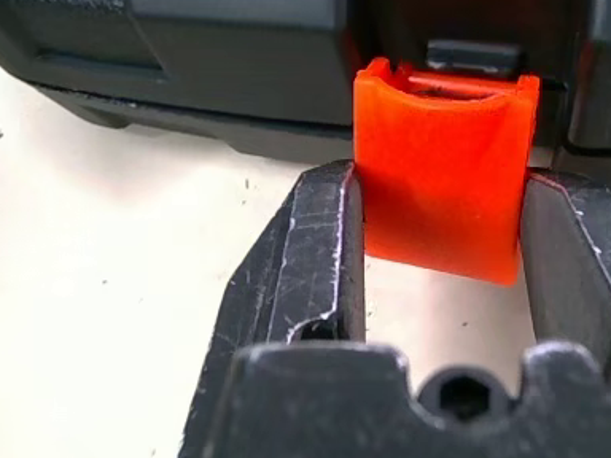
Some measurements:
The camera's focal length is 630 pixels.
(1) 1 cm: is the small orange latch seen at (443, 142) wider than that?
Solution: yes
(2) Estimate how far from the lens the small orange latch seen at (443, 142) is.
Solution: Depth: 0.096 m.
